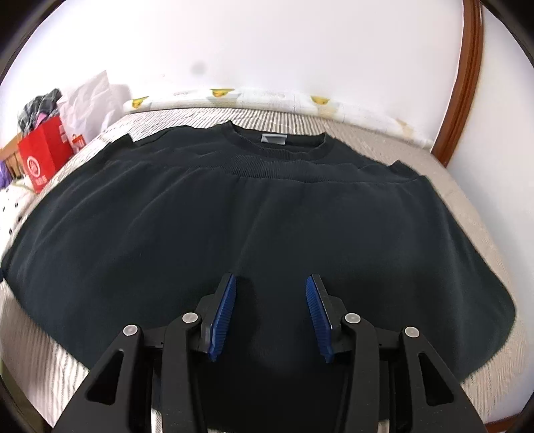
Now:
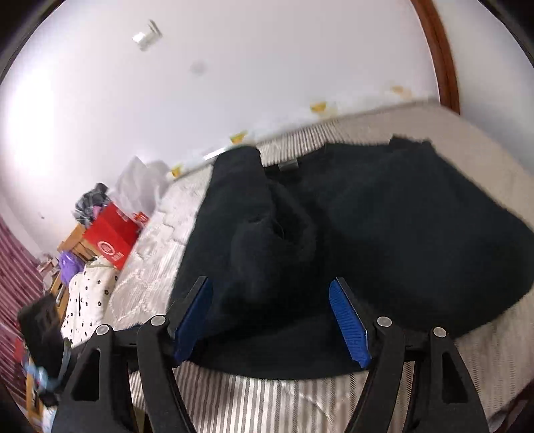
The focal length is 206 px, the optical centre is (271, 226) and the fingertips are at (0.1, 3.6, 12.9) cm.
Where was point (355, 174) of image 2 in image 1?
[353, 178]
